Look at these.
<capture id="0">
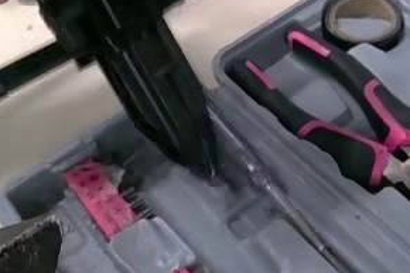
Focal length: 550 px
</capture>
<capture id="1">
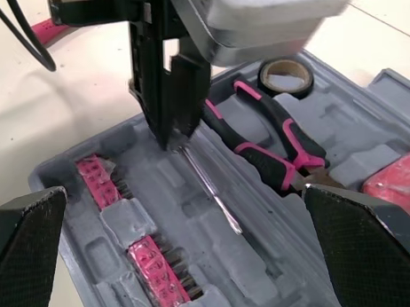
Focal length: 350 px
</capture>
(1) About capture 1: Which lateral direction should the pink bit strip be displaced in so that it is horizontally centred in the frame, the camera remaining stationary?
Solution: Right
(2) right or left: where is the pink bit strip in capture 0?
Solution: Left
